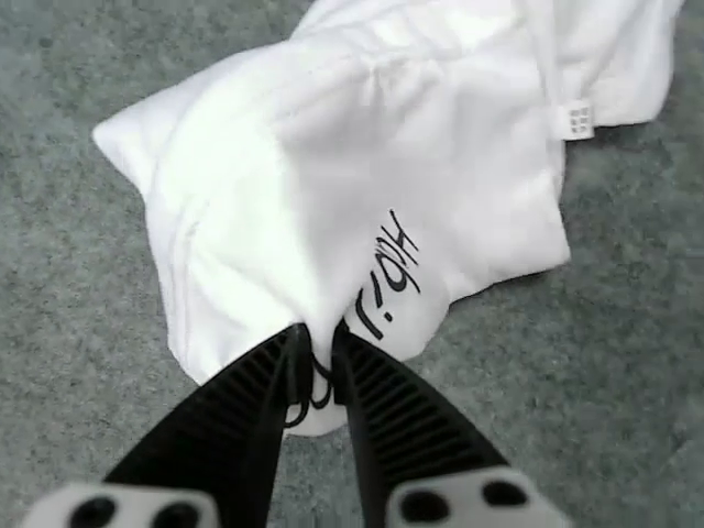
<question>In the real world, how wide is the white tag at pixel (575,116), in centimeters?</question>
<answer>1.3 cm.</answer>
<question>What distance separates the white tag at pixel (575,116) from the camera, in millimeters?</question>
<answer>182 mm.</answer>
